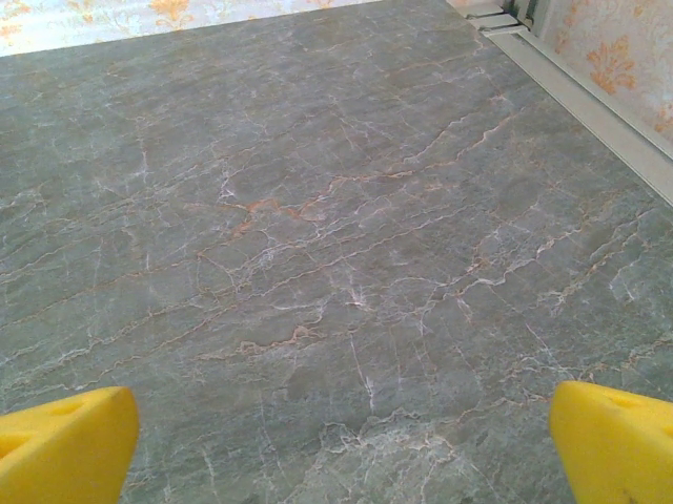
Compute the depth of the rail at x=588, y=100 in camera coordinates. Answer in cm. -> 30.4 centimeters from the camera.
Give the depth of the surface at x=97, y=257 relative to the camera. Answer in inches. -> Maybe 8.1 inches.
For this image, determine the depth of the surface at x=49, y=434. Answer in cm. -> Its depth is about 7.0 centimeters.
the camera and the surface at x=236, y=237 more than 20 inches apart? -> nope
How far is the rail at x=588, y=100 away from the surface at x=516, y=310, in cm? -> 21.8 centimeters or so.
